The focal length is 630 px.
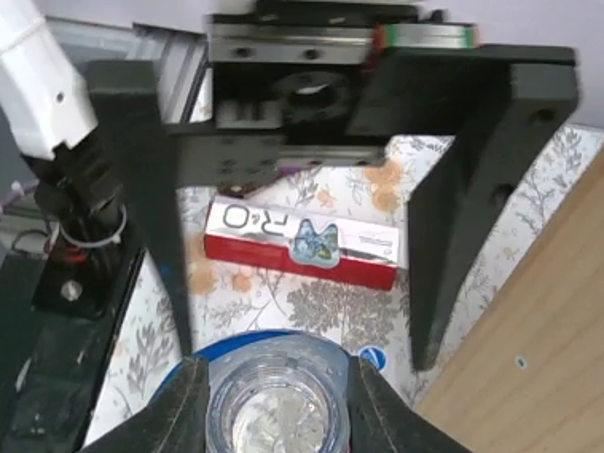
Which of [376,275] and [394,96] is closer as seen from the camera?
[394,96]

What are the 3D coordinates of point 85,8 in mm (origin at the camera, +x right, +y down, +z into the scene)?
(-272, -271, 807)

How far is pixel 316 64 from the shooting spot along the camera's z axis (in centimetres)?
20.3

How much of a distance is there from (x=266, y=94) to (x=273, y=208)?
0.405 m

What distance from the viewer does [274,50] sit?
0.187m

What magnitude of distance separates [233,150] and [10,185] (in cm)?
51.5

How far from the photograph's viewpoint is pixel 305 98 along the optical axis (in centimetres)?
22.0

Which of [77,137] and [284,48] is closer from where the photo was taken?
[284,48]

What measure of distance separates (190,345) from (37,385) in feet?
1.227

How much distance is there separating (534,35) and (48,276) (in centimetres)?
59.8

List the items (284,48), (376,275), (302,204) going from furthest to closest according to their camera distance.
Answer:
(302,204)
(376,275)
(284,48)

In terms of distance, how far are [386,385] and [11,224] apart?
59.1 centimetres

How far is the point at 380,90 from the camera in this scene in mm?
199

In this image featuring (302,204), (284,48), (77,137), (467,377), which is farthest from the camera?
(302,204)

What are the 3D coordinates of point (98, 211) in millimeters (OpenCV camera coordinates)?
(-182, -13, 559)

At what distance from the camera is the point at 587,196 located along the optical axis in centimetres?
27.5

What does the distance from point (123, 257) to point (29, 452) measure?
0.204 metres

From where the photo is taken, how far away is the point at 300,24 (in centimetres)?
18.8

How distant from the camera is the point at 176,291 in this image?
0.220 m

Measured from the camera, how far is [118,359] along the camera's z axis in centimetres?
55.5

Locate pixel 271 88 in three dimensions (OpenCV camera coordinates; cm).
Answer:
(-1.0, -4.5, 21.3)

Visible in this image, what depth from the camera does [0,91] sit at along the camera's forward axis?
0.476 meters
